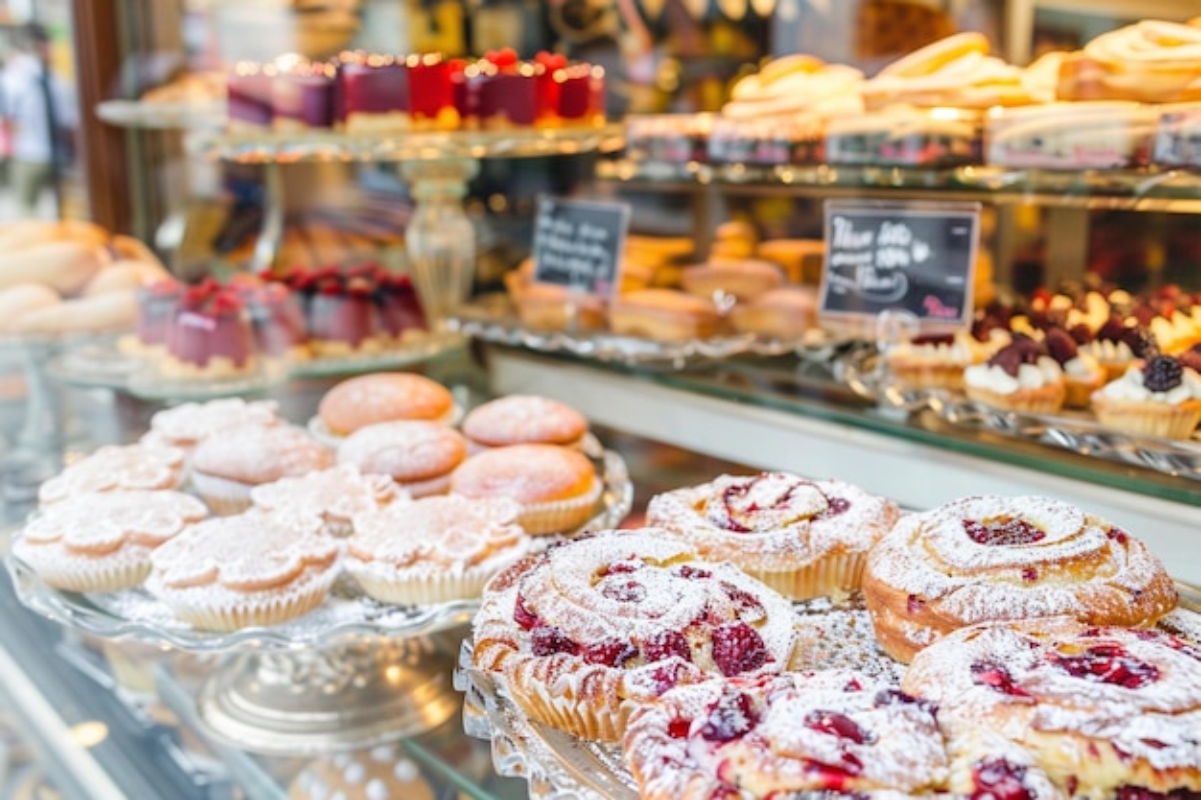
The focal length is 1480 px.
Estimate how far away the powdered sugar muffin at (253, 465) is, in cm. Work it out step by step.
Edges: (195, 491), (309, 433)
True size ≈ 6.2 cm
Apparent size = √((309 − 195)² + (491 − 433)²) = 128 px
Distance from the camera = focal length × true size ÷ apparent size = 1480 × 6.2 ÷ 128 = 71.7 cm
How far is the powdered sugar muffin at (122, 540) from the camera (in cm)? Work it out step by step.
Edges: (24, 526), (207, 517)
True size ≈ 7.8 cm
Apparent size = √((207 − 24)² + (526 − 517)²) = 183 px
Distance from the camera = focal length × true size ÷ apparent size = 1480 × 7.8 ÷ 183 = 63.1 cm
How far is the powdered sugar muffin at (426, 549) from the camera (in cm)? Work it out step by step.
Edges: (343, 559), (530, 540)
True size ≈ 7.6 cm
Apparent size = √((530 − 343)² + (559 − 540)²) = 188 px
Distance from the camera = focal length × true size ÷ apparent size = 1480 × 7.6 ÷ 188 = 59.8 cm
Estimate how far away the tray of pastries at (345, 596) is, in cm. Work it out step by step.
Edges: (19, 600), (633, 502)
True size ≈ 27.4 cm
Apparent size = √((633 − 19)² + (600 − 502)²) = 622 px
Distance from the camera = focal length × true size ÷ apparent size = 1480 × 27.4 ÷ 622 = 65.2 cm
